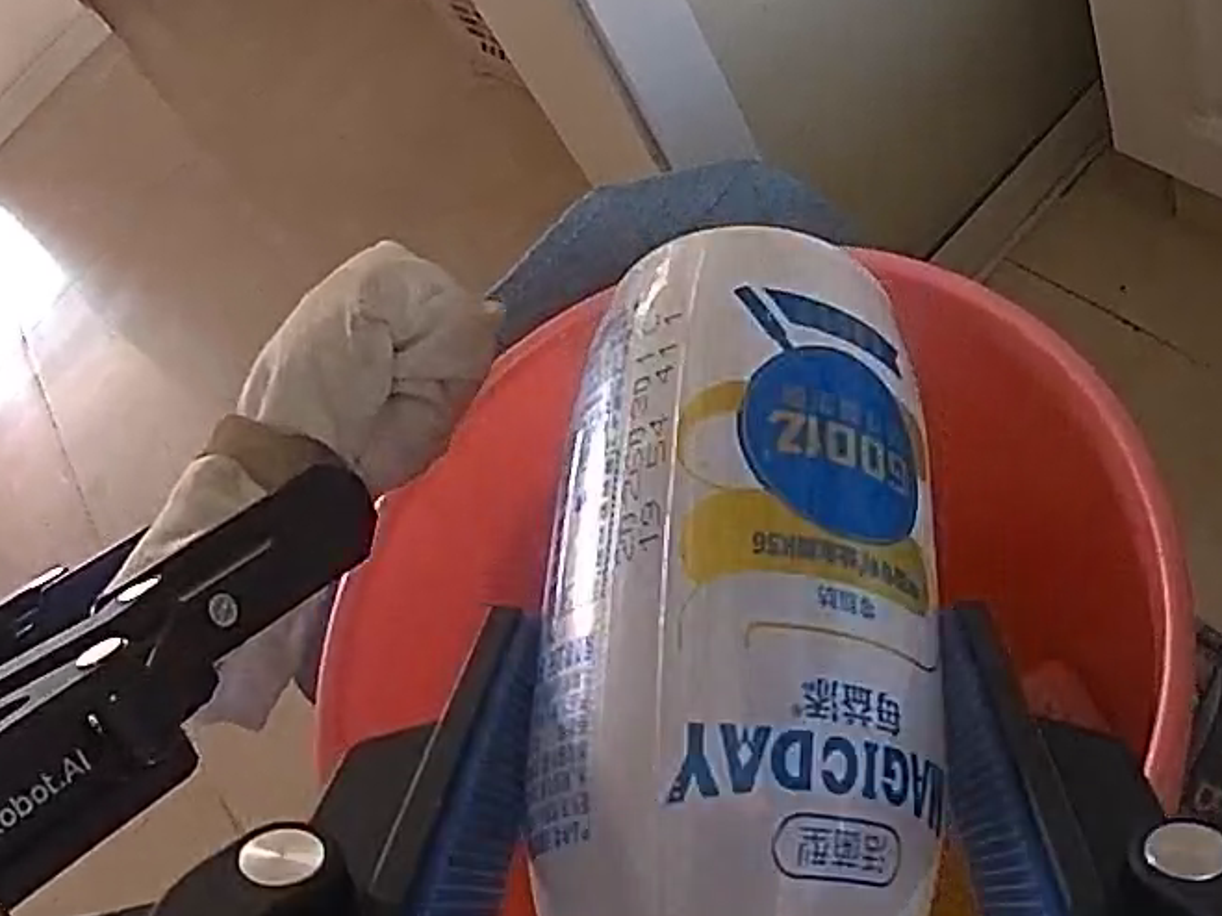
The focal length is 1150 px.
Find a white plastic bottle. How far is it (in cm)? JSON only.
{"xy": [738, 801], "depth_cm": 8.6}
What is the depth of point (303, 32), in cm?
165.3
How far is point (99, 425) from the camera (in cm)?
127.0
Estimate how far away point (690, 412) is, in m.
0.111
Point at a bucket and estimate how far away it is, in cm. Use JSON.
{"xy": [1057, 525], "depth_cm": 28.9}
